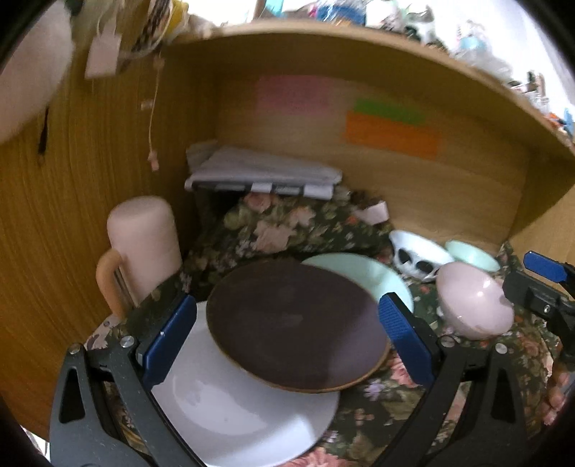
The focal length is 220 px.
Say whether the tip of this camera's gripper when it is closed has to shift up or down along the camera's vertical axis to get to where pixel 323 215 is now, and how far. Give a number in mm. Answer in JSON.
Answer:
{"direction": "up", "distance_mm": 60}

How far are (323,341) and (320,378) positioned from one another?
0.183 ft

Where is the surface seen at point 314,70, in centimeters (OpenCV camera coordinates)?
(5.0, -29.2, 32.1)

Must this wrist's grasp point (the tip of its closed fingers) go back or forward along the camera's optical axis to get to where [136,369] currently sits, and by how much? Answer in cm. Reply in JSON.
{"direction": "back", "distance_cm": 8.1}

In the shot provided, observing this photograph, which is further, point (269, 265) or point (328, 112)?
point (328, 112)

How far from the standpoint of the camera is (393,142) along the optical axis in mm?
377

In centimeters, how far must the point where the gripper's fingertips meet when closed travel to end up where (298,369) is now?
9.5

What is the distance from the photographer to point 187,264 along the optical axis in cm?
25.6

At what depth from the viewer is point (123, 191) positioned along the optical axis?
0.208 meters

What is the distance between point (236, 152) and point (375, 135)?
0.270 metres

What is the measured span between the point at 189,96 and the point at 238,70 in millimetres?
139

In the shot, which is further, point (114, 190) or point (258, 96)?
point (258, 96)

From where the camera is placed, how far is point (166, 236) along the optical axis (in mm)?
208

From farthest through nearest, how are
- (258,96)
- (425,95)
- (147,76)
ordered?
(258,96)
(425,95)
(147,76)

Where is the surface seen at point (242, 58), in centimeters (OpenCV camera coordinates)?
(-7.7, -29.3, 28.3)

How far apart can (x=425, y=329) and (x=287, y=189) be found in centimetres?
25.3

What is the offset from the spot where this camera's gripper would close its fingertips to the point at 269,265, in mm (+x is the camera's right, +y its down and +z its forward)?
(-24, 9, 158)

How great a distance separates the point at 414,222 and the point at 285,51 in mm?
427

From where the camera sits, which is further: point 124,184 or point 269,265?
point 269,265

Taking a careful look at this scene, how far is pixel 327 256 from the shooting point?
0.363 meters

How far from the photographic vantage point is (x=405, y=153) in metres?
0.382

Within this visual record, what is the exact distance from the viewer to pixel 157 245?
19.8cm

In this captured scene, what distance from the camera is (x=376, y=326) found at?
21.7cm

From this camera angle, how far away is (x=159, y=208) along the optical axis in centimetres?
20.4

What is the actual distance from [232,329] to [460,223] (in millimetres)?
537

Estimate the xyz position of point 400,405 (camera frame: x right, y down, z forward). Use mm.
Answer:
(116, 177, 150)

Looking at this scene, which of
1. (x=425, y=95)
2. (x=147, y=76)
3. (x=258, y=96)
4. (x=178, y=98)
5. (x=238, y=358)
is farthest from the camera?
(x=258, y=96)
